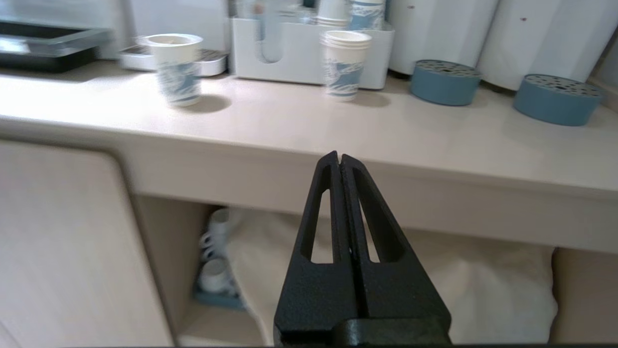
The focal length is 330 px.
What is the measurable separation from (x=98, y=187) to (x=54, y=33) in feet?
1.125

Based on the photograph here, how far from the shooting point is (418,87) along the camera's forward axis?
0.588 meters

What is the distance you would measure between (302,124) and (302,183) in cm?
8.9

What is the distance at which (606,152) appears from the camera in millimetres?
456

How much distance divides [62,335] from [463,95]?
0.981m

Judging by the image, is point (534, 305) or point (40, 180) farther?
point (534, 305)

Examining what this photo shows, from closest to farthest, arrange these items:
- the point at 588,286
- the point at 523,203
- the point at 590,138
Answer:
the point at 523,203
the point at 590,138
the point at 588,286

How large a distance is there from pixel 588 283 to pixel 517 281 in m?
0.118

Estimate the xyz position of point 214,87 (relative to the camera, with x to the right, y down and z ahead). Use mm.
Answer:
(-164, -151, 565)

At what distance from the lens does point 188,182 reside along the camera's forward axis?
451 millimetres

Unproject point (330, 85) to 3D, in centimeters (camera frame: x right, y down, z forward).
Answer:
(3.5, -14.7, 54.0)

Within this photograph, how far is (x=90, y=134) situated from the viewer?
1.392ft

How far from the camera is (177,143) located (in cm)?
41.5

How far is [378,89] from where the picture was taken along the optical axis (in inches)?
23.74

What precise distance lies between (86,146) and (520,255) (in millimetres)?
805

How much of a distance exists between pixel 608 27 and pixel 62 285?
1.092 metres

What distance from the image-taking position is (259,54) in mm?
578

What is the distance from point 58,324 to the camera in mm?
702

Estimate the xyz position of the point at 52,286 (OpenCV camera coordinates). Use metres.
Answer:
(-0.493, 0.217, 0.621)

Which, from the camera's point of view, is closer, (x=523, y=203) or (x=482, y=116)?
(x=523, y=203)

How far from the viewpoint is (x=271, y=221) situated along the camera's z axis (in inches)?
28.12

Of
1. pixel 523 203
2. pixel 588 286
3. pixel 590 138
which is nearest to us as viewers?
pixel 523 203

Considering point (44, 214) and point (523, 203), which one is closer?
point (523, 203)
